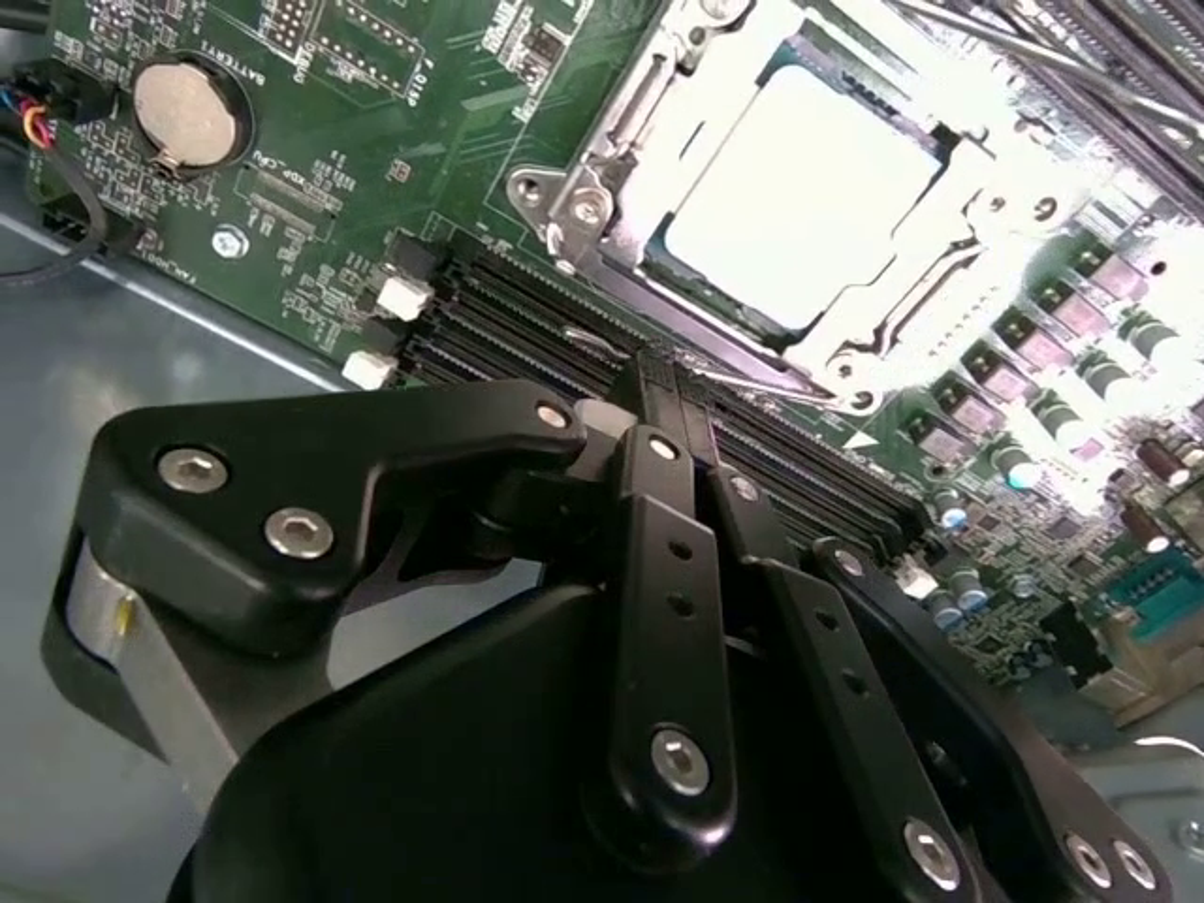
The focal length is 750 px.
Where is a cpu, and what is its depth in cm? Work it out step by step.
Pixel: (809, 187)
Edges: (739, 299), (865, 110)
Size in pixels = sqrt((865 - 739)**2 + (299 - 110)**2) = 227 px
Physical size ~ 4.3 cm
Distance = focal length * physical size / size in pixels = 750 * 4.3 / 227 = 14.2 cm
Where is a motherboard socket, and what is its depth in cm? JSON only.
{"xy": [567, 187], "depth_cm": 15.4}
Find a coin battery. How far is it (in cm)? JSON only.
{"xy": [190, 108], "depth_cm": 14.7}
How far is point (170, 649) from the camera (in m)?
0.07
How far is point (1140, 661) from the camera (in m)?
0.21
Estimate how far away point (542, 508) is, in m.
0.11
